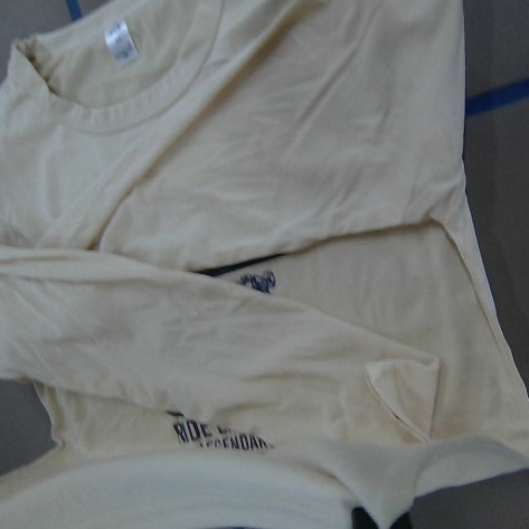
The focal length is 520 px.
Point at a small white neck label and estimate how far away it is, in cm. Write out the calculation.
Location: (119, 41)
Edge pixels: (111, 24), (130, 61)
Size in pixels = √((130 - 111)² + (61 - 24)²) = 42 px
Actual size ≈ 2.8 cm
Depth = focal length · actual size / size in pixels = 520 · 2.8 / 42 = 34.7 cm
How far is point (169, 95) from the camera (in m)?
0.352
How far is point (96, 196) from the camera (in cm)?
38.8
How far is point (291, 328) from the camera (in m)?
0.349
